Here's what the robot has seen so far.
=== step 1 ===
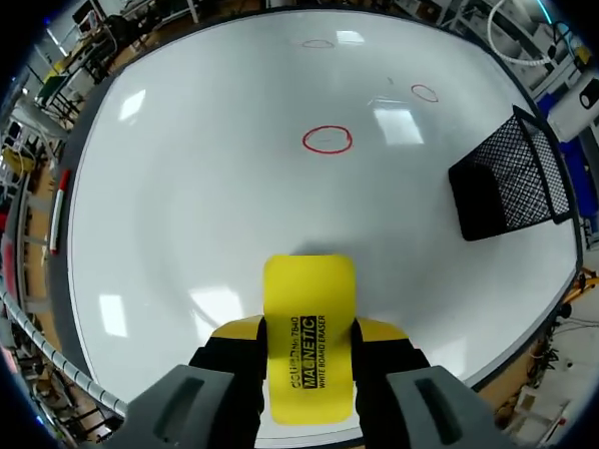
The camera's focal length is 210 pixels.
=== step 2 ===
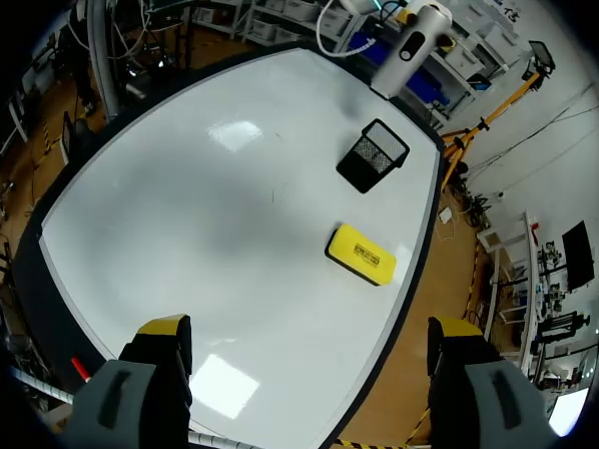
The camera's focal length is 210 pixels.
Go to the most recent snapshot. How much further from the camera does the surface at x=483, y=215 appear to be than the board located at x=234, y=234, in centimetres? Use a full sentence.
The depth gap between the board located at x=234, y=234 and the farther surface at x=483, y=215 is 180.4 cm.
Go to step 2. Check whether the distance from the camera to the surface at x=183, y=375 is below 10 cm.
yes
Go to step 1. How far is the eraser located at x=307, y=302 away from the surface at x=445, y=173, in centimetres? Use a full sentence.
The 3D distance between the eraser located at x=307, y=302 and the surface at x=445, y=173 comes to 16.9 cm.
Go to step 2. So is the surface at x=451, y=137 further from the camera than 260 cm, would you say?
no
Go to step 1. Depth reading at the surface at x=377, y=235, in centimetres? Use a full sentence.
The distance between the lens and the surface at x=377, y=235 is 15.0 cm.
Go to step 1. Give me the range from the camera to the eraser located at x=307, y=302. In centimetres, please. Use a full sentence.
Seen from the camera, the eraser located at x=307, y=302 lies at a depth of 9.8 cm.
